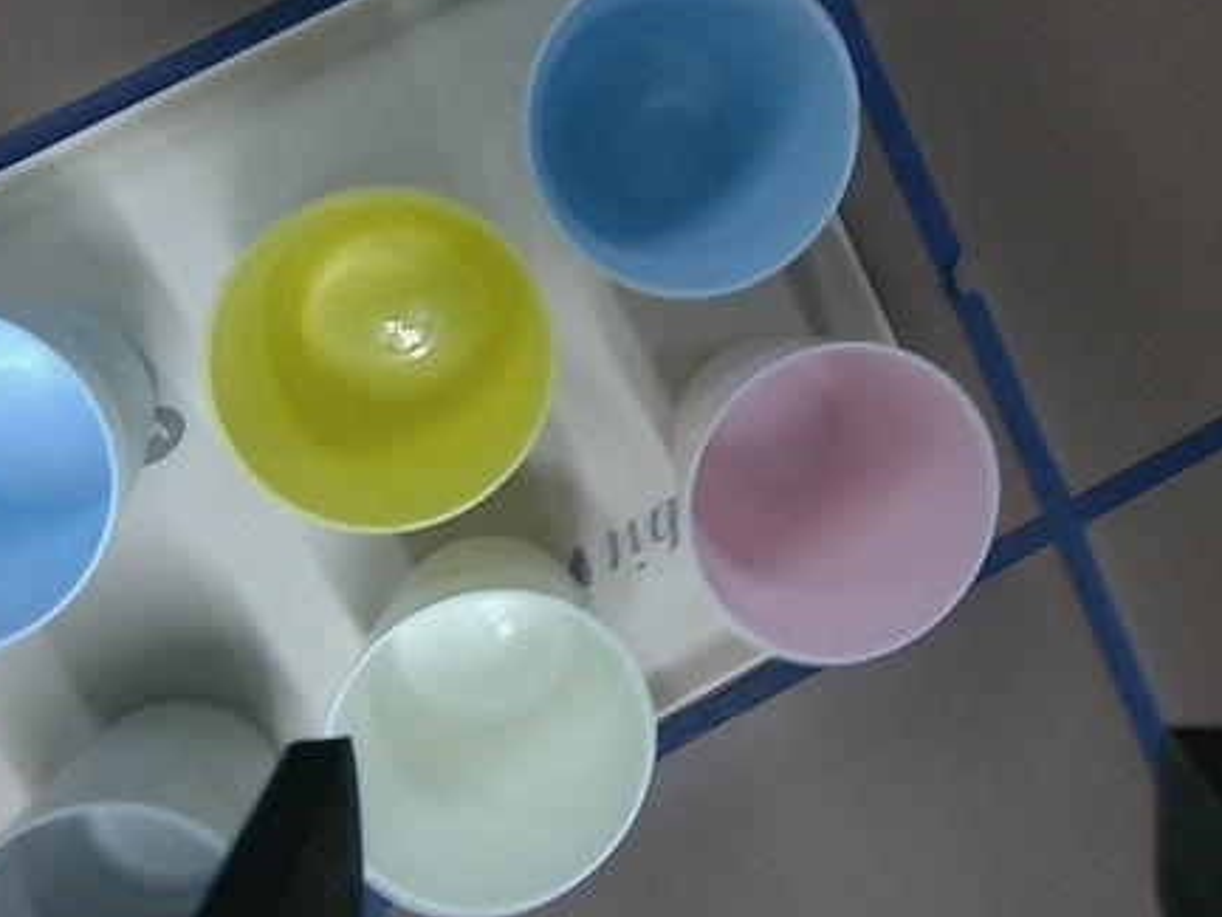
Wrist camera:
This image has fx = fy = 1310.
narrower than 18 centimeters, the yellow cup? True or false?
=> true
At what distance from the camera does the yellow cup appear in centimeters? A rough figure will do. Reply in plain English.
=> Its depth is about 35 centimeters.
